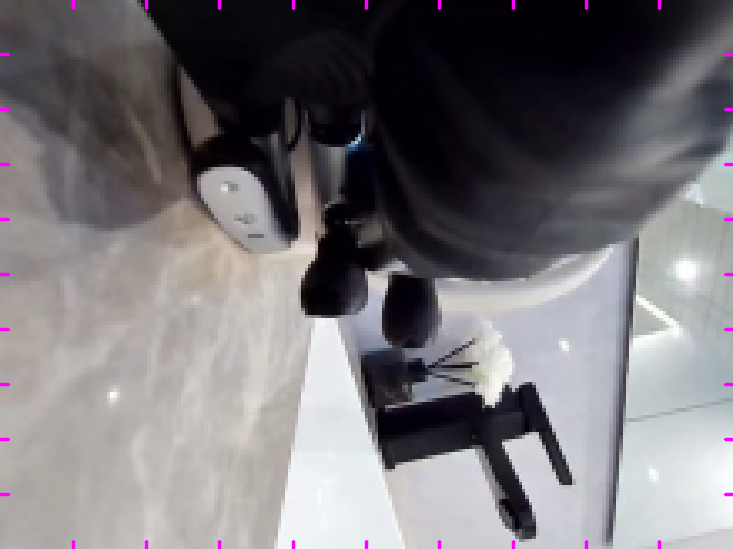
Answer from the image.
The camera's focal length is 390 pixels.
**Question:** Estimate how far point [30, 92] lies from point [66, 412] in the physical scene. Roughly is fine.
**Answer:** 0.07 m

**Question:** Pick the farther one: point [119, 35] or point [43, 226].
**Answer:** point [119, 35]

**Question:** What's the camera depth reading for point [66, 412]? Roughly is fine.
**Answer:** 0.08 m

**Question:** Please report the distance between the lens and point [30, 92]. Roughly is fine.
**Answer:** 0.09 m

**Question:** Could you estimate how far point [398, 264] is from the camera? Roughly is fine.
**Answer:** 0.11 m

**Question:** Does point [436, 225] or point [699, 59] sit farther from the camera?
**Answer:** point [436, 225]

